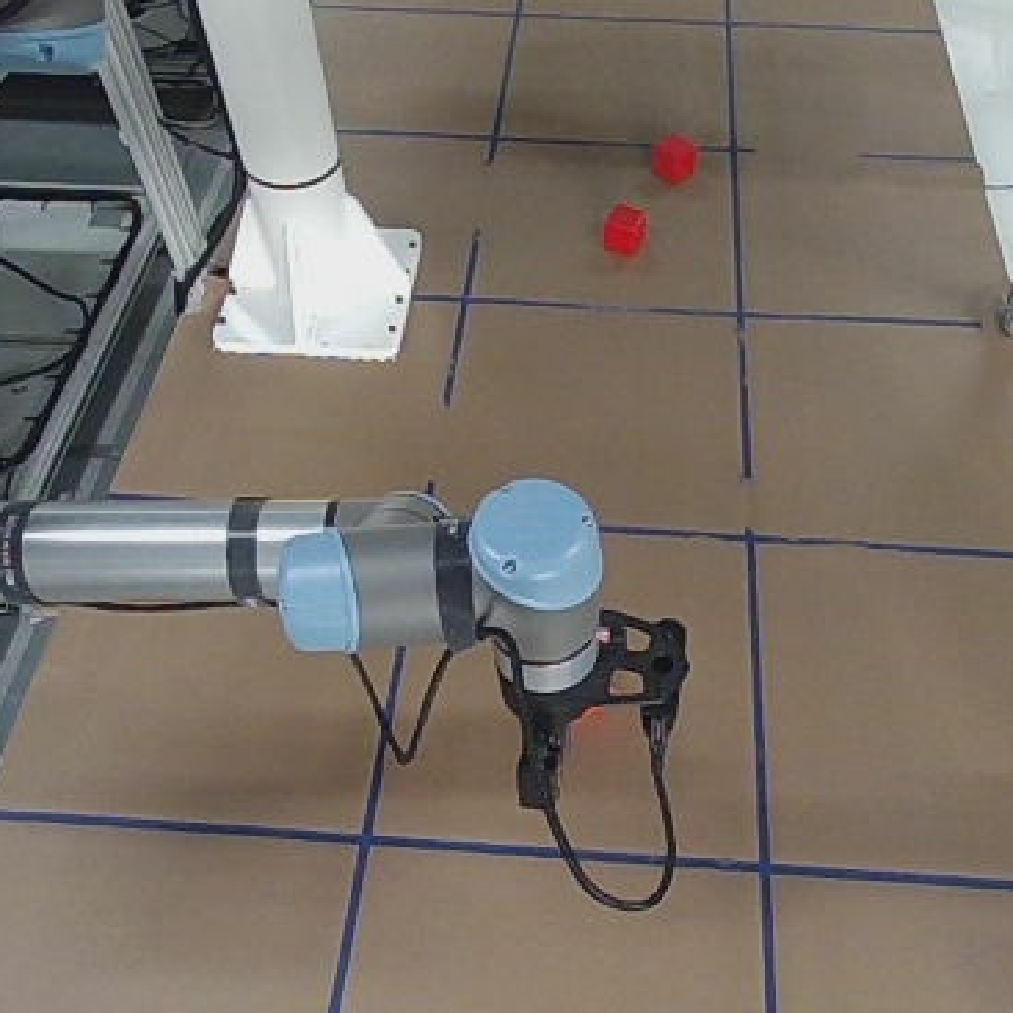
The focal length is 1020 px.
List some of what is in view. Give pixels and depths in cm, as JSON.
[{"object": "red block", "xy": [625, 227], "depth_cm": 151.8}, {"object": "red block far left side", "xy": [674, 155], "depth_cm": 162.0}]
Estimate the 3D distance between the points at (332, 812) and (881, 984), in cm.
55.5
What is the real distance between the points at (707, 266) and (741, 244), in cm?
7.5
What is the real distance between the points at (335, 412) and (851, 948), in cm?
89.3
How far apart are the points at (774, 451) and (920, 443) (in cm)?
19.4
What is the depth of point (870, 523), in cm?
125.4
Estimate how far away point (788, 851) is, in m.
1.018
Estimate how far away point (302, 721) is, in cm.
109.6
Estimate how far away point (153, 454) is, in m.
1.313
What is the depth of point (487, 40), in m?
1.893
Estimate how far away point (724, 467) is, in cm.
130.4
